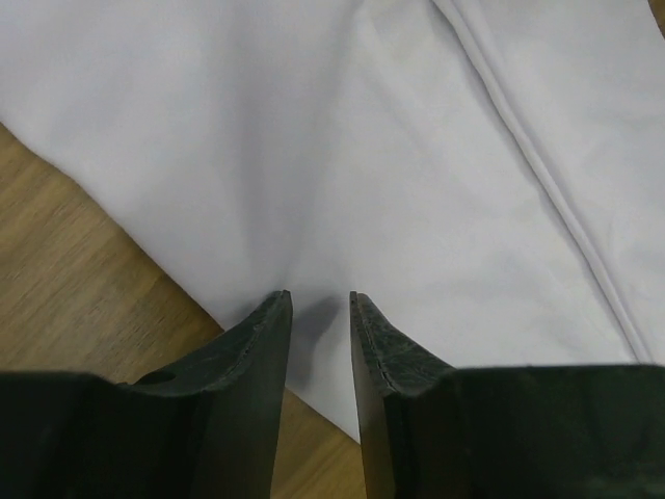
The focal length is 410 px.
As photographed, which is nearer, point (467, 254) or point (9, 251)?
point (9, 251)

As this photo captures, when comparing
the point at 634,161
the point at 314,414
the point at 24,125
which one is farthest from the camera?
the point at 634,161

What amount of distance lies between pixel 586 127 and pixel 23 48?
216 millimetres

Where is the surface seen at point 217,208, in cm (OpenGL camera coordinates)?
(-4.1, 1.6, -14.0)

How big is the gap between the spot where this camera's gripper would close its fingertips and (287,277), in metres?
0.015

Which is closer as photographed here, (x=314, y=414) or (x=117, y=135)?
(x=117, y=135)

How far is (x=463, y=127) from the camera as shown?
165mm

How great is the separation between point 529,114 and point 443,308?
9.1cm

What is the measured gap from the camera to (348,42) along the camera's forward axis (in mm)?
145

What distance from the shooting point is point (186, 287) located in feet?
0.461

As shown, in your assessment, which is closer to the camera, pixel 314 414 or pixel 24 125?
pixel 24 125

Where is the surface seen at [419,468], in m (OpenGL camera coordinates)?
(0.010, -0.025, -0.048)

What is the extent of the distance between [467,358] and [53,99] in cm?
18.2

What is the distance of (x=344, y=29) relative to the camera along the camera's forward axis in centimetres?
14.4

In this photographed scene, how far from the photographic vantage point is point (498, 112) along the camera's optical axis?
16.9cm

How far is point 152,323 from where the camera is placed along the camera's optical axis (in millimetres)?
139

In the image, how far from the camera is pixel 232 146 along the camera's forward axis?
138mm

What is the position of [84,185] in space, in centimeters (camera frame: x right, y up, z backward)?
(-7.8, 2.2, -12.6)

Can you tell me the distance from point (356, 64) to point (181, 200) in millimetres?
79

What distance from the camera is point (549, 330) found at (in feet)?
0.643

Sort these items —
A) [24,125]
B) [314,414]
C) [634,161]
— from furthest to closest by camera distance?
[634,161]
[314,414]
[24,125]

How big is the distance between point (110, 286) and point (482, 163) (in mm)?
149

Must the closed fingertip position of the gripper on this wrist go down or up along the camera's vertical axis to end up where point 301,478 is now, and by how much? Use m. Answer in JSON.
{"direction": "down", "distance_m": 0.076}

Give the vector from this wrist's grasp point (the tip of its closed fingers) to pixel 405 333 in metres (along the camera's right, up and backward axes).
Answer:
(0.035, -0.016, -0.021)

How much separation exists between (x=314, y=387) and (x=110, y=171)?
10.7cm

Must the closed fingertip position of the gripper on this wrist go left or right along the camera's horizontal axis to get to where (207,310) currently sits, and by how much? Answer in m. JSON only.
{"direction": "left", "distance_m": 0.040}

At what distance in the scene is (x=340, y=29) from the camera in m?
0.144
